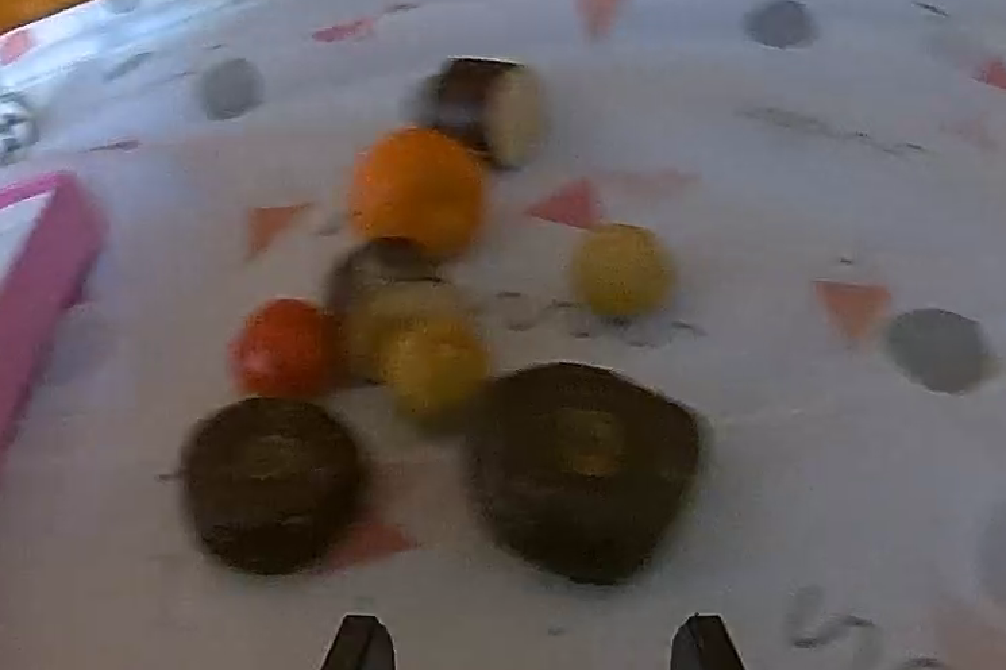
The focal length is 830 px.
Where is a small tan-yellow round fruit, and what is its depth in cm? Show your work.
Position in the image: (619, 268)
Edge pixels: (571, 272), (674, 272)
Span in pixels = 674 - 571 = 103 px
Physical span ≈ 2.6 cm
Distance from the camera = focal length × physical span / span in pixels = 830 × 2.6 / 103 = 21.0 cm
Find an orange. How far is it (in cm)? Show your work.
Position in the image: (416, 181)
Edge pixels: (354, 170), (484, 210)
Span in pixels = √((484 - 354)² + (210 - 170)²) = 136 px
Physical span ≈ 4.0 cm
Distance from the camera = focal length × physical span / span in pixels = 830 × 4.0 / 136 = 24.4 cm
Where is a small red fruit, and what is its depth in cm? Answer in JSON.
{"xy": [289, 341], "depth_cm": 20.2}
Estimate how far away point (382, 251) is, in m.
0.209
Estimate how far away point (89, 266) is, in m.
0.278
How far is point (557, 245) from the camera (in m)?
0.243
